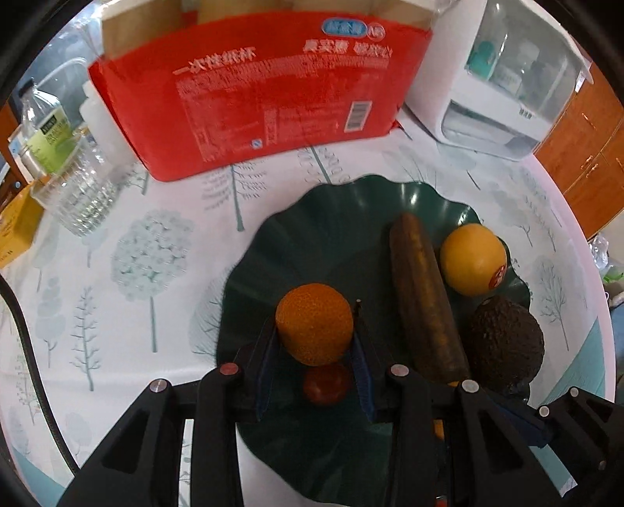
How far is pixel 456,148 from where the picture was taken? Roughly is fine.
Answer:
roughly 26 cm
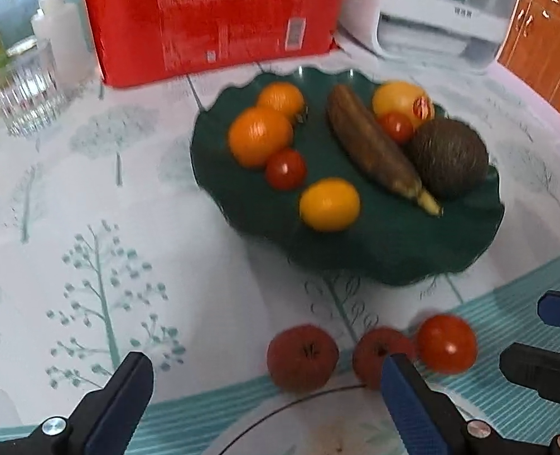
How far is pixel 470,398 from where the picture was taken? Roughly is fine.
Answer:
roughly 16 cm
